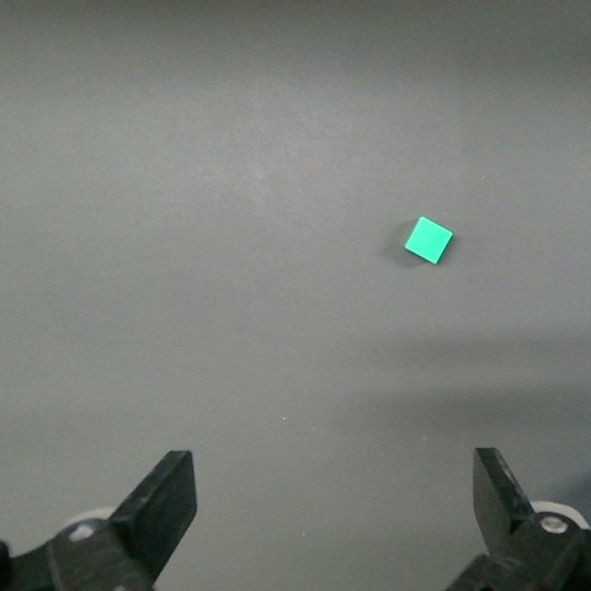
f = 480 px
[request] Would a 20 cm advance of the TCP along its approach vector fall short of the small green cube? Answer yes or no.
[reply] Yes
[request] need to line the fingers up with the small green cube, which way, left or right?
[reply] Right
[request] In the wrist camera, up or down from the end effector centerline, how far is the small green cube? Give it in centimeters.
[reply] 9.6 cm up
